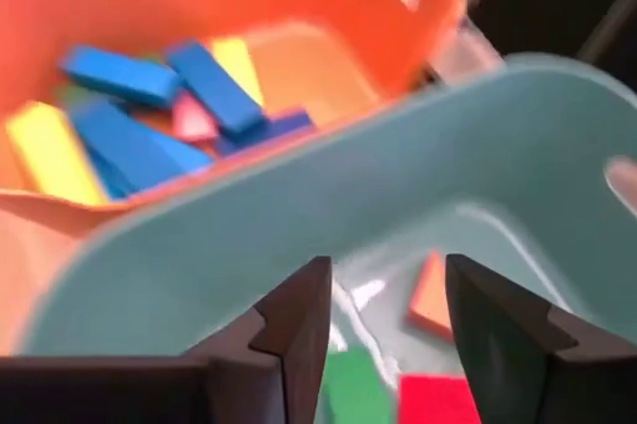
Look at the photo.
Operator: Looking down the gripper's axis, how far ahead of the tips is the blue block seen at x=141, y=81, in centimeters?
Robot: About 18.4 centimeters.
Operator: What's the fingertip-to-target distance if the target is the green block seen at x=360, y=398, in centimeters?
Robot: About 14.2 centimeters.
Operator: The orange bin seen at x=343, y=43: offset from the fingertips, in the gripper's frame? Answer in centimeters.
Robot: Left 1.8 centimeters, up 6.1 centimeters, forward 27.4 centimeters.
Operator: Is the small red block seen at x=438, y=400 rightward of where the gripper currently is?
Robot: Yes.
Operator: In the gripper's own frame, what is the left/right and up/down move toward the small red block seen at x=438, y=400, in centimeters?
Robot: Right 3.7 centimeters, down 12.4 centimeters.
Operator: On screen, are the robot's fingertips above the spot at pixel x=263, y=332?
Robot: Yes.
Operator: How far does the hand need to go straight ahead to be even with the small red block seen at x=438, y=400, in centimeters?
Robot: About 7.3 centimeters.
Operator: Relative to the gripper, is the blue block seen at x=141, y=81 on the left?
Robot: Yes.
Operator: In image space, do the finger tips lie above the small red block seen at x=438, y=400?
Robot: Yes.
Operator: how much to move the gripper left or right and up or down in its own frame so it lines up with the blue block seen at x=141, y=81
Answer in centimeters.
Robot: Left 15.1 centimeters, up 3.6 centimeters.
